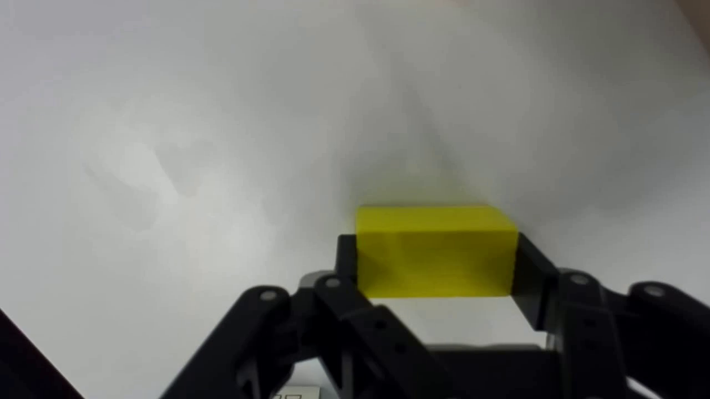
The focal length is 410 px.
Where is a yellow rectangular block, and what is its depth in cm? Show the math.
Location: (435, 251)
Opposite edges: (358, 252), (515, 250)
Size in the image = sqrt((515 - 358)^2 + (252 - 250)^2) = 157 px
Physical size ≈ 5.8 cm
Depth = focal length * physical size / size in the image = 410 * 5.8 / 157 = 15.1 cm
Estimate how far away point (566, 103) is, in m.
0.16
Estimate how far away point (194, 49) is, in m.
0.16
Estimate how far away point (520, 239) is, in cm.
15.4
